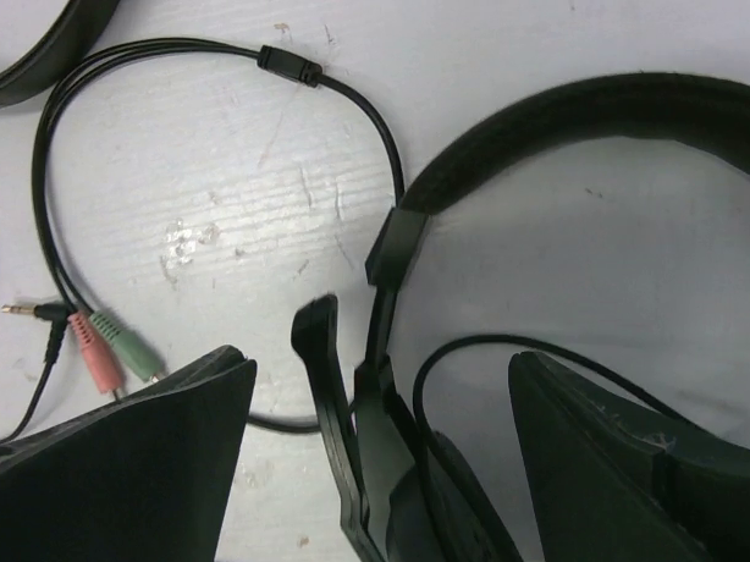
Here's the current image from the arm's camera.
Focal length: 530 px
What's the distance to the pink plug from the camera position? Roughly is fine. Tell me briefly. Roughly 0.21 m from the viewpoint.
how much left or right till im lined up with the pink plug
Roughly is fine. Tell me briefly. Something like 0.11 m to the left.
